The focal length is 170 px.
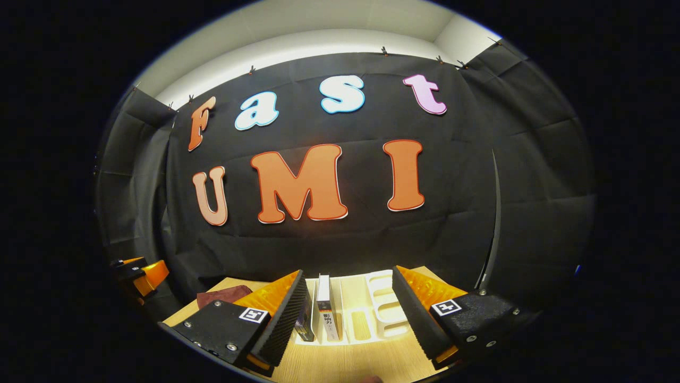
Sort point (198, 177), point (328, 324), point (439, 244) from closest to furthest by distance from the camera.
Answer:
point (328, 324) < point (198, 177) < point (439, 244)

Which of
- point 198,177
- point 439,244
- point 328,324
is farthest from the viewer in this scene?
point 439,244

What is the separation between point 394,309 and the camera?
1.140 ft

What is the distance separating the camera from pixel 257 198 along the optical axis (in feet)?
2.081

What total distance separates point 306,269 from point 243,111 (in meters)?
0.856

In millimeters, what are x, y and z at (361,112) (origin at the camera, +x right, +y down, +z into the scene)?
(82, -392, 635)

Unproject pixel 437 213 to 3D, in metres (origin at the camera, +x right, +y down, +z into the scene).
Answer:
(0.439, 0.093, 0.698)

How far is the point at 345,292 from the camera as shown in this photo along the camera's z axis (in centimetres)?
50.0

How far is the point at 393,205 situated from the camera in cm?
66.5

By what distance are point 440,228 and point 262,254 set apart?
2.754 ft

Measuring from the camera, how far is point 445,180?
686 mm

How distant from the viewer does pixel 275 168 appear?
61.2cm

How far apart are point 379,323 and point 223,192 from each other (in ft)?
2.513

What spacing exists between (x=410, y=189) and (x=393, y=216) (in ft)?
0.475

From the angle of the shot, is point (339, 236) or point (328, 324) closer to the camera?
point (328, 324)

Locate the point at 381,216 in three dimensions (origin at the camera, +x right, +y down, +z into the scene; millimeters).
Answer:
(158, 96, 673)

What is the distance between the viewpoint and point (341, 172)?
637 millimetres

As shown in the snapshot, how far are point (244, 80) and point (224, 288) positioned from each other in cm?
119.0

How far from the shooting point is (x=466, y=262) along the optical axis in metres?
0.734

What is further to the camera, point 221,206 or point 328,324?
point 221,206

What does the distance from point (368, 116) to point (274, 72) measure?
550mm

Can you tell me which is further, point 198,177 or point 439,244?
point 439,244

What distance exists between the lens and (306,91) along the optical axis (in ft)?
2.020
